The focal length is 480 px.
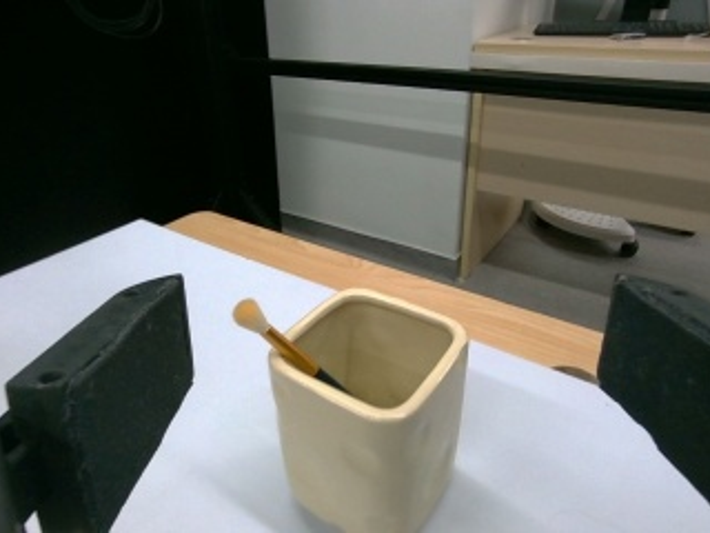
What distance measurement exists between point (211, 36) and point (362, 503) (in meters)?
1.46

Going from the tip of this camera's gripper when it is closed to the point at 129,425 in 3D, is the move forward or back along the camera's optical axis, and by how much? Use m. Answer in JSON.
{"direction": "back", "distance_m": 0.040}

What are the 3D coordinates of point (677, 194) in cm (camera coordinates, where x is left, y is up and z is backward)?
(-80.1, 17.9, -119.0)

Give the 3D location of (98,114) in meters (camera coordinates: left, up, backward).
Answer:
(0.728, 0.432, -1.360)

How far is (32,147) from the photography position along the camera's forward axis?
49.19 inches

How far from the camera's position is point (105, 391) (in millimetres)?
66

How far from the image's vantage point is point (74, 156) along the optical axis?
1.34m

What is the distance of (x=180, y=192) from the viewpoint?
5.407ft

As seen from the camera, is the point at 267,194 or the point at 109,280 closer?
the point at 109,280

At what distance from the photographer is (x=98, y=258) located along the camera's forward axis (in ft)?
1.80

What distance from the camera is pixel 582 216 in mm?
1773

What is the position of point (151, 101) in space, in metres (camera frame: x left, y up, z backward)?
(0.622, 0.507, -1.470)

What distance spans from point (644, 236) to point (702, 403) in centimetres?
210.1

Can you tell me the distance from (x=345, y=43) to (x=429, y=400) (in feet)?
4.79

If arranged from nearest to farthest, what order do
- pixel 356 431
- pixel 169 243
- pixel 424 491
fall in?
pixel 356 431, pixel 424 491, pixel 169 243

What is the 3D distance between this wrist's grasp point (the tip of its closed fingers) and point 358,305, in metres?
0.16

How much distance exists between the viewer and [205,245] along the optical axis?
0.57 meters

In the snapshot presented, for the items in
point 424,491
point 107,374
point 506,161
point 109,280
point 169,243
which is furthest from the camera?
point 506,161

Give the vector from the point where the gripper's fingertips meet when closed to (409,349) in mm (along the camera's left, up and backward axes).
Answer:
(-22, -41, -161)

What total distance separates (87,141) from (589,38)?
1.39 meters

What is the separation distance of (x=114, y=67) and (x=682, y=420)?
62.66 inches

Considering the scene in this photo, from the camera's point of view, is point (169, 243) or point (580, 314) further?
point (580, 314)

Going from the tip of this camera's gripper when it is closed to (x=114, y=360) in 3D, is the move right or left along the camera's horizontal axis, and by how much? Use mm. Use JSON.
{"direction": "left", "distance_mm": 43}

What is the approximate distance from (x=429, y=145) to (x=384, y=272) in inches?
41.20

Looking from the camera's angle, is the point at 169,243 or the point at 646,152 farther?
the point at 646,152

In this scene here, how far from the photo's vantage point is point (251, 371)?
14.89 inches

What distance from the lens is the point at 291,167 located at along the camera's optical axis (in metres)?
1.86
